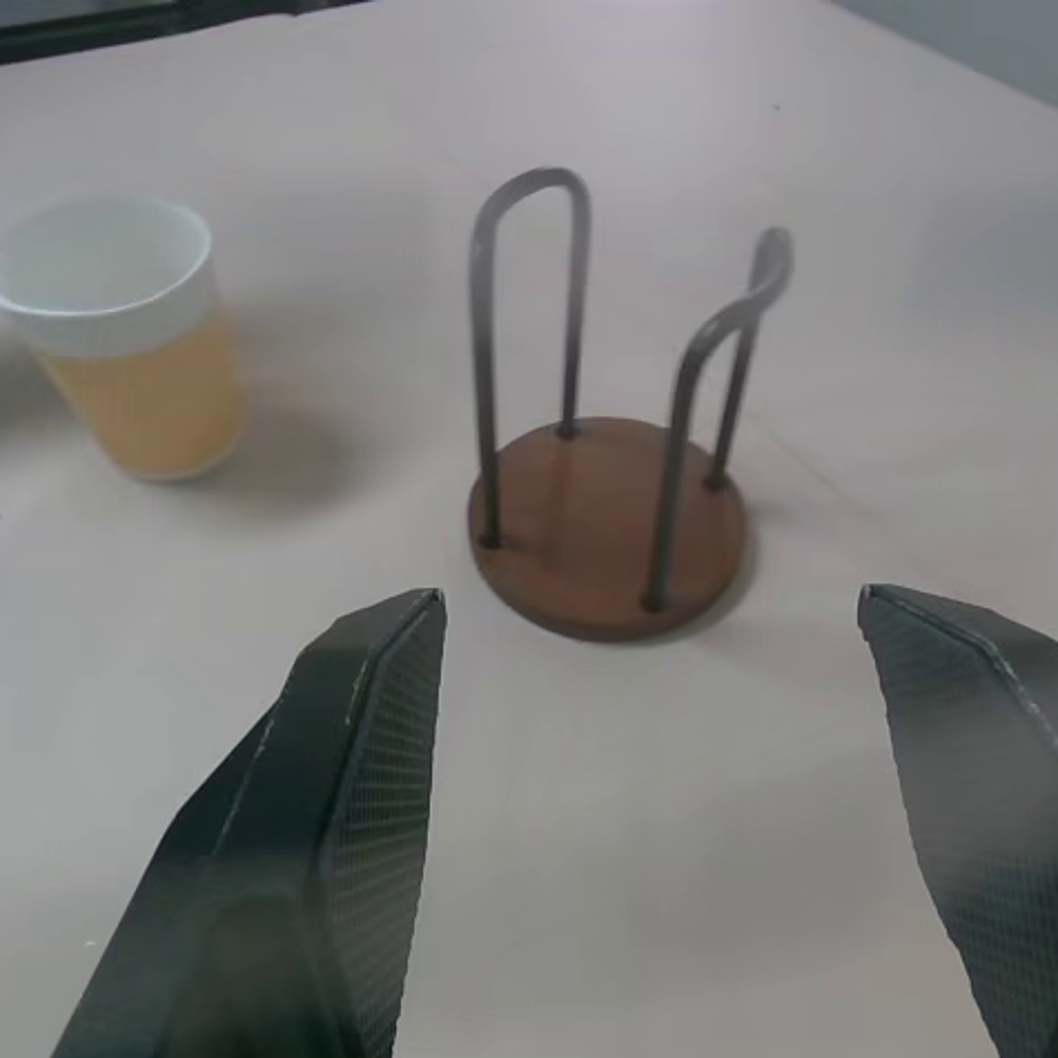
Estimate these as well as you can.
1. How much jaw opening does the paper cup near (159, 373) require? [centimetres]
6.7 cm.
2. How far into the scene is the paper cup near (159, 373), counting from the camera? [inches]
12.0 in.
